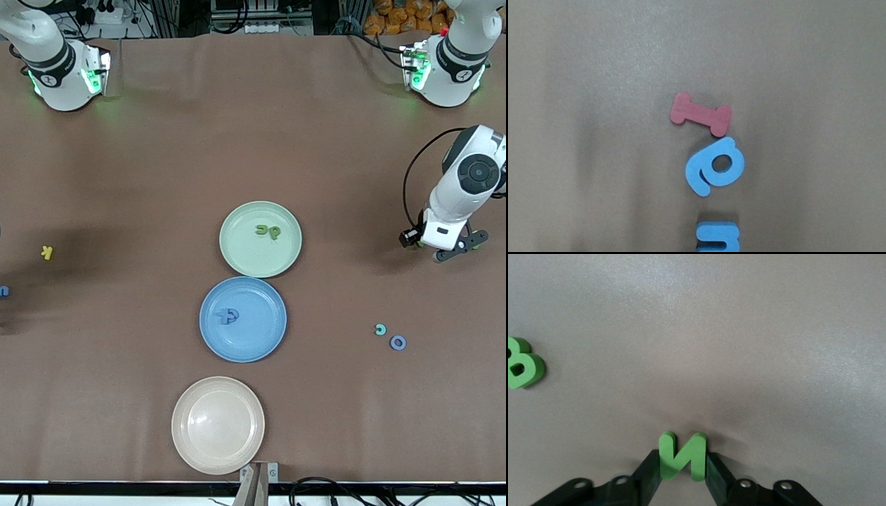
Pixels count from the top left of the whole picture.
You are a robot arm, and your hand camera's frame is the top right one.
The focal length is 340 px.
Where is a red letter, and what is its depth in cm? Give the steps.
Location: (700, 114)
Endpoints: (671, 106), (728, 124)
Size in pixels = √((728 - 671)² + (124 - 106)²) = 60 px
Actual size ≈ 3.2 cm
Depth = focal length × actual size / size in pixels = 340 × 3.2 / 60 = 18.1 cm
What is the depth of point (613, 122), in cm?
19.3
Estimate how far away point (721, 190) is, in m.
0.194
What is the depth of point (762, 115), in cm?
19.0
